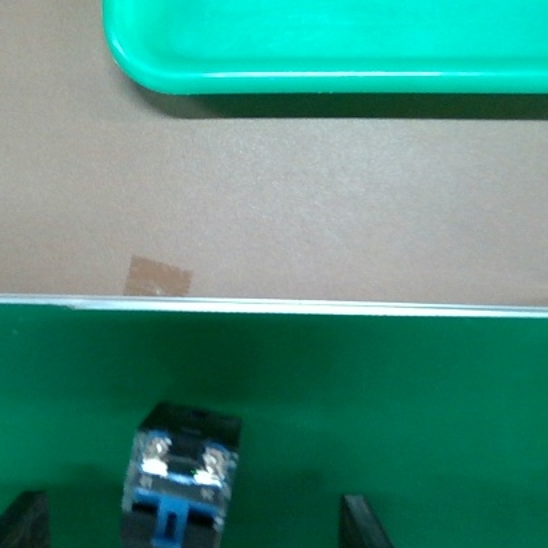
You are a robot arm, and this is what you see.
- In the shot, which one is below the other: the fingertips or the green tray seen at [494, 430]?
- the fingertips
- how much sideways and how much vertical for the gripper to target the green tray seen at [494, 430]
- right by 9.4 centimetres / up by 2.5 centimetres
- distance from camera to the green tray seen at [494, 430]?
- 16.4 centimetres
